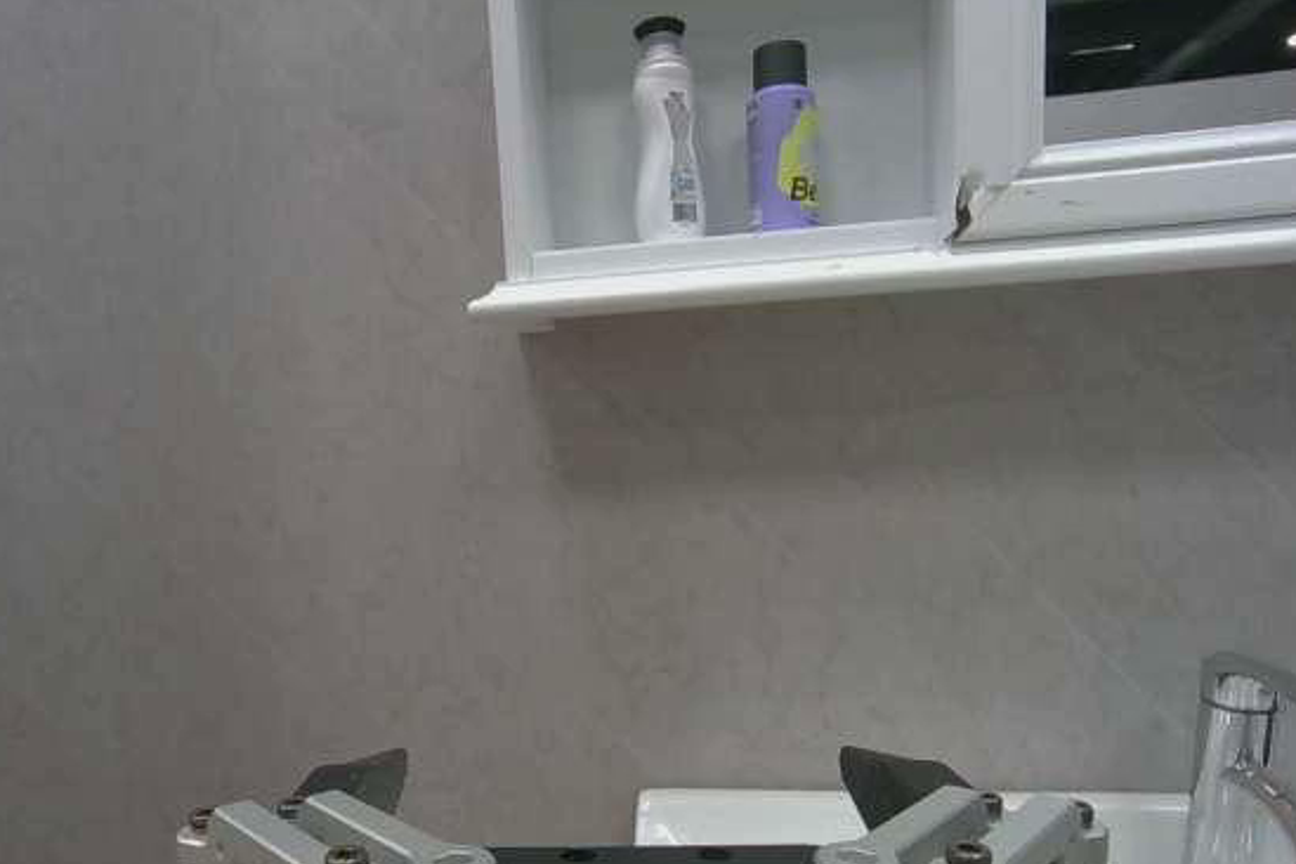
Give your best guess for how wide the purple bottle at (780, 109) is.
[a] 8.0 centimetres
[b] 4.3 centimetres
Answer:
[b] 4.3 centimetres
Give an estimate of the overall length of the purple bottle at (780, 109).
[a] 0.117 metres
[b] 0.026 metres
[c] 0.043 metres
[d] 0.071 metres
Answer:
[a] 0.117 metres
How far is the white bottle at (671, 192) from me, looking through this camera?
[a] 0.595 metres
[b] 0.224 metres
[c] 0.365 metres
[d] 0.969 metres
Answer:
[a] 0.595 metres
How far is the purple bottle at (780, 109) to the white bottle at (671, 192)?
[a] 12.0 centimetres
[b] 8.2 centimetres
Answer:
[b] 8.2 centimetres
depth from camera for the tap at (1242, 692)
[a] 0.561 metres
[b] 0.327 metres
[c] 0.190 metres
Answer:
[a] 0.561 metres
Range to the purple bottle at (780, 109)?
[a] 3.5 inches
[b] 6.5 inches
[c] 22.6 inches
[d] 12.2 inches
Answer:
[c] 22.6 inches
